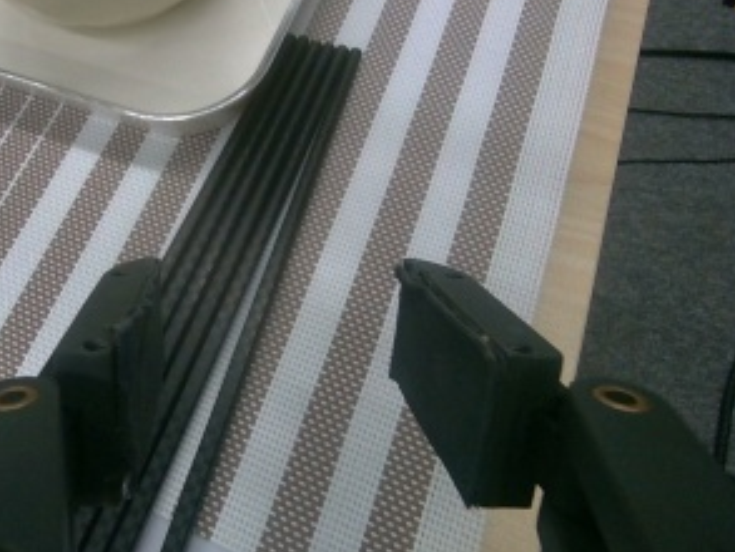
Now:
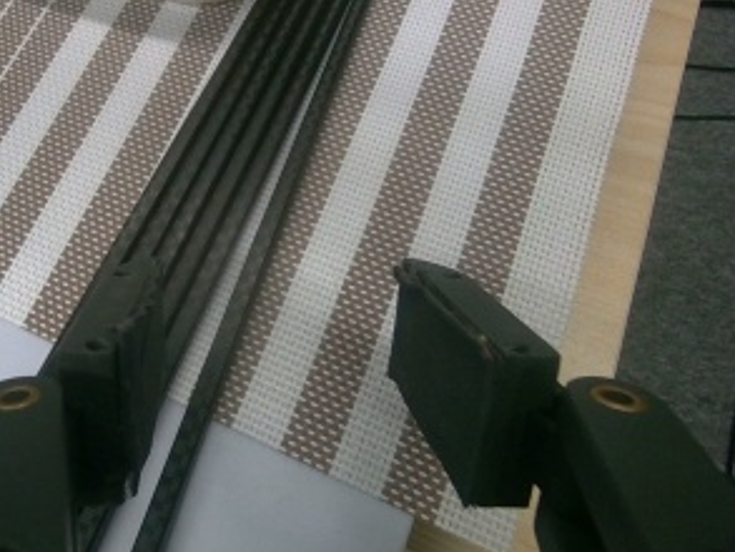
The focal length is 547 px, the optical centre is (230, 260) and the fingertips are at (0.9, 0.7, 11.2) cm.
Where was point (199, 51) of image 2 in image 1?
[179, 180]
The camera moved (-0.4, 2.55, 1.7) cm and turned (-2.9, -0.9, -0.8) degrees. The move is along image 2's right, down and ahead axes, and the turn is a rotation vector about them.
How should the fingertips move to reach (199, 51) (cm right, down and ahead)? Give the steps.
In image 1: (179, 180)
Lens distortion: small
Corrected for the turn = (179, 180) rotated by (2.9, 0.9, 0.8) degrees = (189, 151)
Disparity in y = 151 - 51 = 100 px
Pixels from centre = 151 - 260 = -109 px
Depth = (focal length × move down - pixels from centre × move ahead) / disparity = (547 × 2.55 - (-109) × 1.7) / 100 = (1394.85 - (-185.3)) / 100 = 1580.15 / 100 = 15.8 cm
Right of the camera = (x - centre x) × depth / focal length = (199 - 230) × 15.8 / 547 = -0.9 cm
Down from the camera = (y - centre y) × depth / focal length = (51 - 260) × 15.8 / 547 = -6.0 cm
From the fingertips = (right, down, depth) - fingertips = (-0.9, -6.0, 15.8) - (0.9, 0.7, 11.2) = (-1.8, -6.7, 4.6) cm
Would the fingertips close on that exact spot? no
